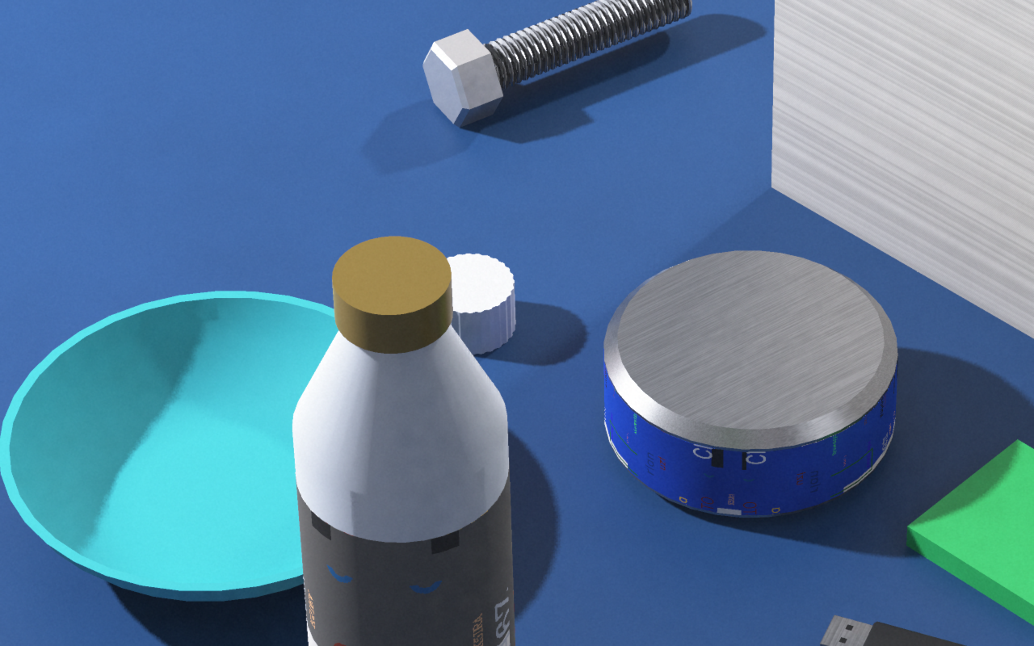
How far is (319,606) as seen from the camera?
3.967ft

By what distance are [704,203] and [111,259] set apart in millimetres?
184

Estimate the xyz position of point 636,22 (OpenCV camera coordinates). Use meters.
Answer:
(0.038, -0.096, 1.470)

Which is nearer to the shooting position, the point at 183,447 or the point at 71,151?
the point at 183,447

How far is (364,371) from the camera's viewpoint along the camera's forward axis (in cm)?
115.7

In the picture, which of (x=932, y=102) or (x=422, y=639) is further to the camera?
(x=932, y=102)

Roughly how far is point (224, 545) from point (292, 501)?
2.5cm

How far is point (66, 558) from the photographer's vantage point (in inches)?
50.42

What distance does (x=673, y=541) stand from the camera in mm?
1315

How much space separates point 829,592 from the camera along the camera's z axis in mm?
1298

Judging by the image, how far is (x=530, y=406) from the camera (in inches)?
53.47

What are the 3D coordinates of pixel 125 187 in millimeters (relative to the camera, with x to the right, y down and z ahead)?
(-122, -42, 1437)

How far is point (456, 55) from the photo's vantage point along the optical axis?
1.442m

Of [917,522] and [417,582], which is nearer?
[417,582]

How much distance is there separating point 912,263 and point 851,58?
0.071m

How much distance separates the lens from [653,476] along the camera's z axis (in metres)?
1.320

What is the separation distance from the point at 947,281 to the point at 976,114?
0.070 m

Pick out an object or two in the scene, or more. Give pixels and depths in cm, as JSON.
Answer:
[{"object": "cap", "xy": [482, 302], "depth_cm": 136.8}, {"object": "bowl", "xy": [171, 444], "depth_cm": 134.4}]
